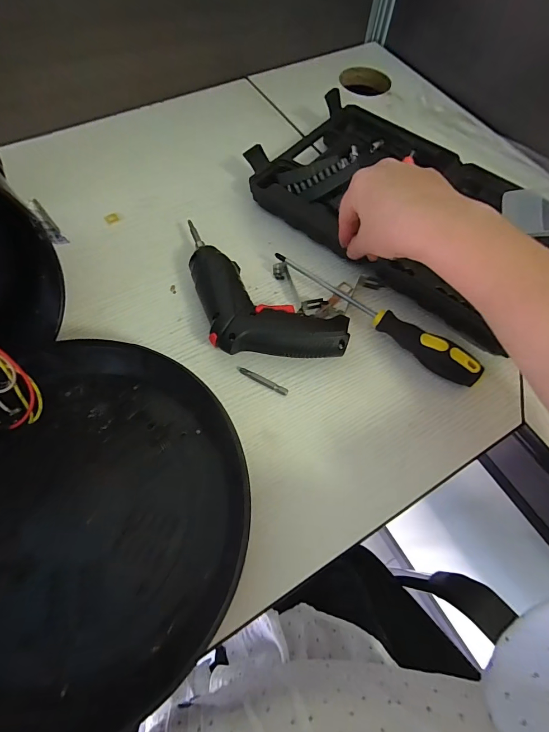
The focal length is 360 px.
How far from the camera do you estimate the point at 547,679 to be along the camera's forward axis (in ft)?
0.607

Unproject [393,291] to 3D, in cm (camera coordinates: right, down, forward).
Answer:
(12.4, -7.7, 37.8)

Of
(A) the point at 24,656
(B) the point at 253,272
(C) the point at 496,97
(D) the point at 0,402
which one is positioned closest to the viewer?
(A) the point at 24,656

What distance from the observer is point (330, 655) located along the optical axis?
39.3 cm

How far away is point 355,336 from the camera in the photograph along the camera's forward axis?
357 mm

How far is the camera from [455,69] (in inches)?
21.19

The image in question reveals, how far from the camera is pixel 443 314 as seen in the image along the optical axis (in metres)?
0.359

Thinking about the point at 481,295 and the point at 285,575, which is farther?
the point at 285,575

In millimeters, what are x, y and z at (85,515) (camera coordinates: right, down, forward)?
(-140, 111, 270)

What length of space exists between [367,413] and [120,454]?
211 mm

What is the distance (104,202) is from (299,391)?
0.326 metres

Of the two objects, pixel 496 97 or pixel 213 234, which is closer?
pixel 213 234

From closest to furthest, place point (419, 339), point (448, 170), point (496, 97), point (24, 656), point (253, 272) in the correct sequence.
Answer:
1. point (24, 656)
2. point (419, 339)
3. point (253, 272)
4. point (448, 170)
5. point (496, 97)

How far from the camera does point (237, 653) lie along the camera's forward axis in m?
0.430

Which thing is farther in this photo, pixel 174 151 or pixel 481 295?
pixel 174 151

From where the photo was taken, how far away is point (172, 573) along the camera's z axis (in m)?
0.258

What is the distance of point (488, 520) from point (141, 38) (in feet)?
2.991

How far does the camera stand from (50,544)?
0.260 meters

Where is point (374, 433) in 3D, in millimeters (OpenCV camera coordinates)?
(87, 59, 314)

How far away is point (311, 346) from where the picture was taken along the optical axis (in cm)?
32.4

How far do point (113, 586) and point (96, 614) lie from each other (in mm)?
19

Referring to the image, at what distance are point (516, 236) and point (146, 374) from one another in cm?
29.2

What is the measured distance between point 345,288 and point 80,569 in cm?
33.5
